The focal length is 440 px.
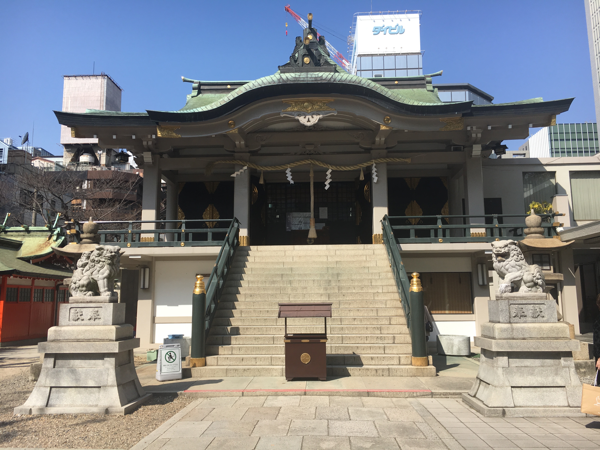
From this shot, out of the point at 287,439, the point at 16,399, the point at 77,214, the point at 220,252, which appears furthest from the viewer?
the point at 77,214

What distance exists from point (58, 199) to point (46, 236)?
63.4 feet

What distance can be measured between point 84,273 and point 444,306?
35.6ft

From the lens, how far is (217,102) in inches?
570

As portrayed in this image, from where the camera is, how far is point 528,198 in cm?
1736

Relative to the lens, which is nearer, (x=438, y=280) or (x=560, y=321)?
(x=560, y=321)

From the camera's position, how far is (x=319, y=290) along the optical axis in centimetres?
1156

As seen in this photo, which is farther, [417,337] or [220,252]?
[220,252]

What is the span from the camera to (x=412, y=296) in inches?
363

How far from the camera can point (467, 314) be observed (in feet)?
45.5

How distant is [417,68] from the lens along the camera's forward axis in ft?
206

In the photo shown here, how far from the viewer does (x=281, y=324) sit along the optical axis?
408 inches

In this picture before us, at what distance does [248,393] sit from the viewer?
7.48m

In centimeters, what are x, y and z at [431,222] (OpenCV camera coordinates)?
(539, -9, 1789)

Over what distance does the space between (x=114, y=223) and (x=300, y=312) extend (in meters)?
13.0

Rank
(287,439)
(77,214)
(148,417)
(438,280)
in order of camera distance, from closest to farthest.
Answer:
1. (287,439)
2. (148,417)
3. (438,280)
4. (77,214)

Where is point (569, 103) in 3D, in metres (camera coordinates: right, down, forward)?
(8.45, -3.80, 13.69)

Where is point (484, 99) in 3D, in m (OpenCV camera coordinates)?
(18.67, -12.64, 44.03)

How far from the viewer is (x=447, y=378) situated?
340 inches

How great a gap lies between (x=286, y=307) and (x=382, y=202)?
8044 millimetres

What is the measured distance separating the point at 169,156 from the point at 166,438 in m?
12.5

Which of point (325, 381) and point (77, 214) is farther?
point (77, 214)

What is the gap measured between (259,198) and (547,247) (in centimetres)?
1024
